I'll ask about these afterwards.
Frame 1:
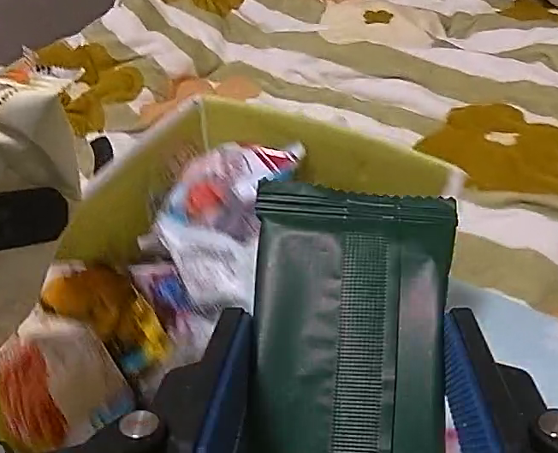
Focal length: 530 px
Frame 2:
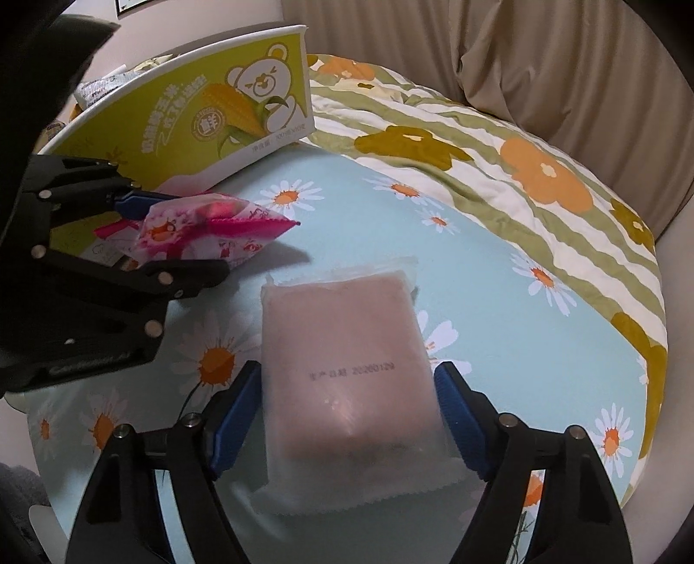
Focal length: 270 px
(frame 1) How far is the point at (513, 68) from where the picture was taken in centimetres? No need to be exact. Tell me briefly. The point at (513, 68) sits 85 centimeters from the camera.
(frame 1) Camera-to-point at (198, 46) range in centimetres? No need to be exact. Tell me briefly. The point at (198, 46) is at a depth of 113 centimeters.
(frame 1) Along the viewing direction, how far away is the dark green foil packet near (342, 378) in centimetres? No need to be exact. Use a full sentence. From where the picture was taken, the dark green foil packet near (342, 378) is about 11 centimeters away.
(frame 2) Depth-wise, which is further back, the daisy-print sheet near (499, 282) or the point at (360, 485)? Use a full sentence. Of the daisy-print sheet near (499, 282) and the point at (360, 485), the camera is farther from the daisy-print sheet near (499, 282).
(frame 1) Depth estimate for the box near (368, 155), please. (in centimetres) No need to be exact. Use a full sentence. The camera sees the box near (368, 155) at a depth of 38 centimeters.
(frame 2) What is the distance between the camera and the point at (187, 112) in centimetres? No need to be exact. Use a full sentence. The camera sees the point at (187, 112) at a depth of 13 centimeters.
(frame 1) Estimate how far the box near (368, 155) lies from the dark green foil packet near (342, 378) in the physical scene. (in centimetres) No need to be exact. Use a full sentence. The box near (368, 155) lies at a distance from the dark green foil packet near (342, 378) of about 28 centimeters.
